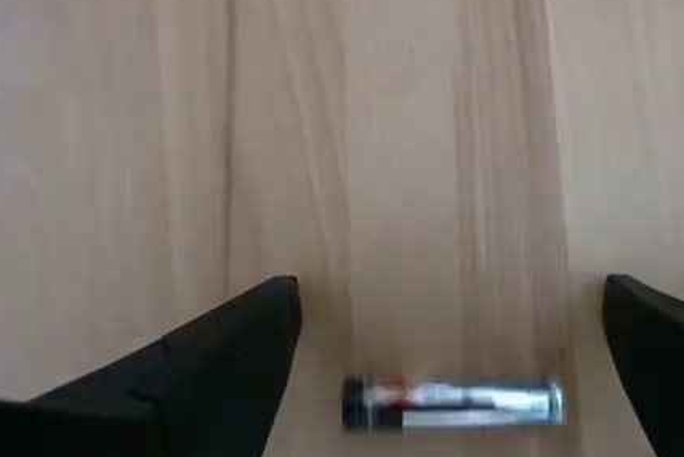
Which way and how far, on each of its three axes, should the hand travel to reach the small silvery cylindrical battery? left by 0.012 m, down by 0.006 m and back by 0.027 m
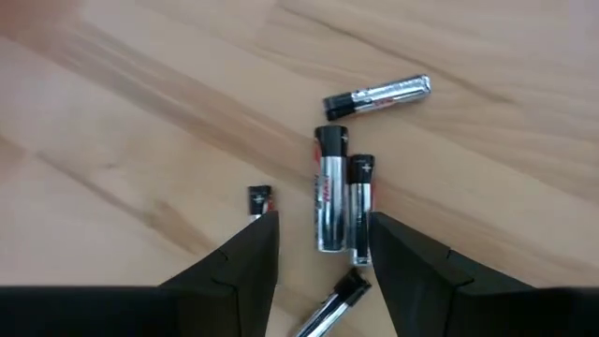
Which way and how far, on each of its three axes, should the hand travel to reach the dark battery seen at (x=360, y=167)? right by 0.013 m, up by 0.016 m and forward by 0.016 m
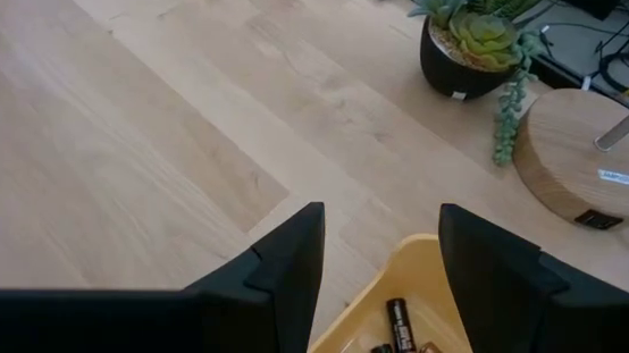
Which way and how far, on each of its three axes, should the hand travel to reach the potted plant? right by 0.100 m, up by 0.028 m and forward by 0.228 m
